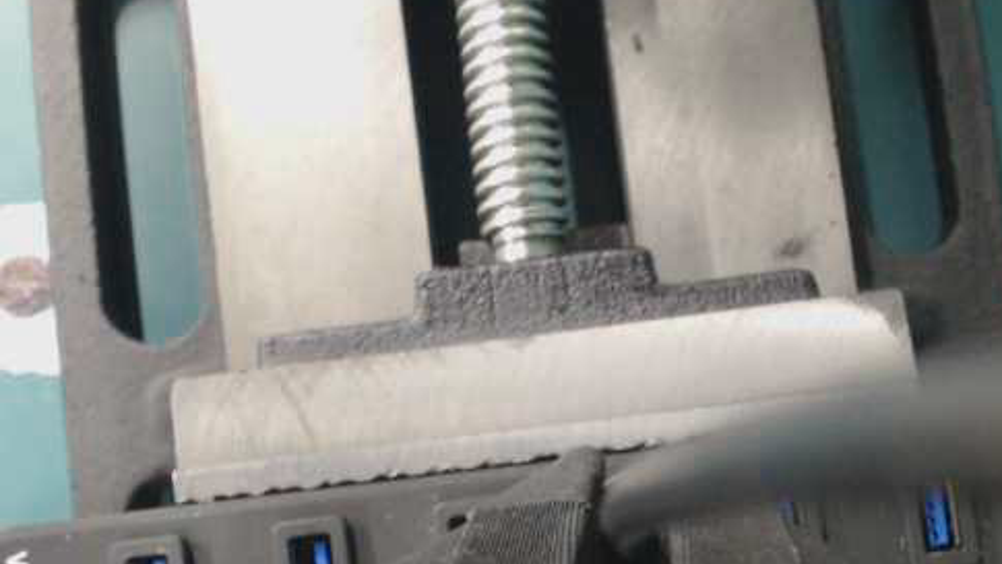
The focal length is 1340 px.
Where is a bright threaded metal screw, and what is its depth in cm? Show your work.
Location: (517, 133)
Edges: (467, 120), (559, 109)
Span in the image = √((559 - 467)² + (120 - 109)²) = 93 px
Real span ≈ 1.3 cm
Depth = focal length · real span / span in the image = 1340 · 1.3 / 93 = 18.7 cm
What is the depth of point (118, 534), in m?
0.170
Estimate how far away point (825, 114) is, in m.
0.203
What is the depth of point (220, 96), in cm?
19.8
